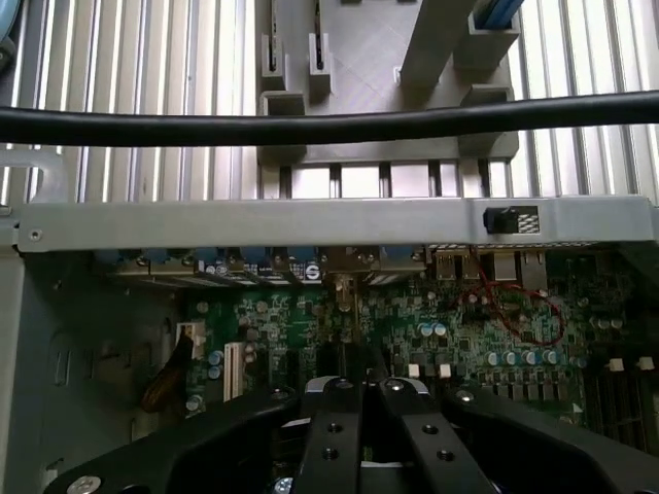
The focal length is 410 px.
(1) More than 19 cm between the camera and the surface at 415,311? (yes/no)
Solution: Yes
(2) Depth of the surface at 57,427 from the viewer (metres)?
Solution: 0.159 m
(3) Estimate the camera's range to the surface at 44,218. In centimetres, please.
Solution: 13.8 cm
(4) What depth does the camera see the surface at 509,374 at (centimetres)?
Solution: 27.7 cm
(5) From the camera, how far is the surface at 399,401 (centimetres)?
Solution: 10.5 cm
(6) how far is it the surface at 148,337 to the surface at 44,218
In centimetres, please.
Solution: 12.3 cm
